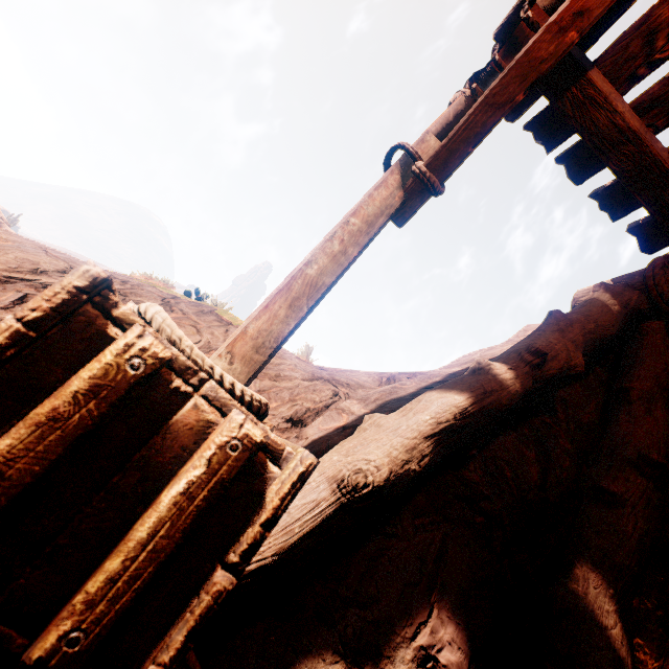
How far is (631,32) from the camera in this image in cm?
224

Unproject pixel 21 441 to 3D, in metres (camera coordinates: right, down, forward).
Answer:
(-0.53, 0.18, 0.56)

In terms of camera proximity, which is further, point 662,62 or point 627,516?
point 662,62

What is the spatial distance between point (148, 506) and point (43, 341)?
381mm

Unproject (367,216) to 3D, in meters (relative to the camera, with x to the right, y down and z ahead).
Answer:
(0.22, -0.78, 2.22)

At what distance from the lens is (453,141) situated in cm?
216

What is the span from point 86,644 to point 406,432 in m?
1.48

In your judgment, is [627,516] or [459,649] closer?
[459,649]

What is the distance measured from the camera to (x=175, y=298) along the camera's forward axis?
4.76 meters

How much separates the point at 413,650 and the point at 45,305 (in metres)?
2.10

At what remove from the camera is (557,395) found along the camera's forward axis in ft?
9.12

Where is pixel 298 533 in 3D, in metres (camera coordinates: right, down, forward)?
(-0.16, 0.87, 1.46)

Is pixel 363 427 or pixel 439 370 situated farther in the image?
pixel 439 370

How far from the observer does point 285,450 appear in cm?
83

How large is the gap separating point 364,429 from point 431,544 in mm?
747

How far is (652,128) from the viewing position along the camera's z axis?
2494 millimetres

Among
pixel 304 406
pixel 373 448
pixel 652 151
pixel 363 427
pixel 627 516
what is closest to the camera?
pixel 373 448

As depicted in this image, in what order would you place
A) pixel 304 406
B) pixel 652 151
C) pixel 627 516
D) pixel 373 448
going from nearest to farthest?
pixel 373 448
pixel 627 516
pixel 652 151
pixel 304 406

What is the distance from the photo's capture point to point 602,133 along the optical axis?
2.58m

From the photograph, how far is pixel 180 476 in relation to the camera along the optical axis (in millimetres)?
679

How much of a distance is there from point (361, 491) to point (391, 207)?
5.84 ft

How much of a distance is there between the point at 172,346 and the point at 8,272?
3909 millimetres

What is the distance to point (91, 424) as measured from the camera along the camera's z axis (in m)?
0.61
